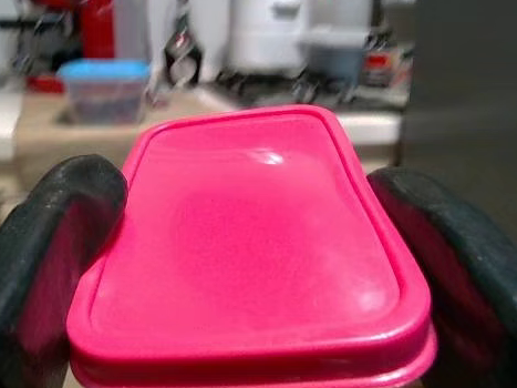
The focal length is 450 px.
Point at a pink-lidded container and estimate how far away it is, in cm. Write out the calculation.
Location: (256, 284)
Opposite edges: (99, 259), (412, 259)
Apparent size = 412 - 99 = 313 px
Real size: about 5.5 cm
Depth = focal length * real size / apparent size = 450 * 5.5 / 313 = 7.9 cm
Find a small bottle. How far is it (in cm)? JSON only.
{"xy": [183, 51], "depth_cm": 99.8}
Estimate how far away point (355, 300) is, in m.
0.068
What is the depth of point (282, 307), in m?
0.070
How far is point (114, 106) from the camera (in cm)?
63.3
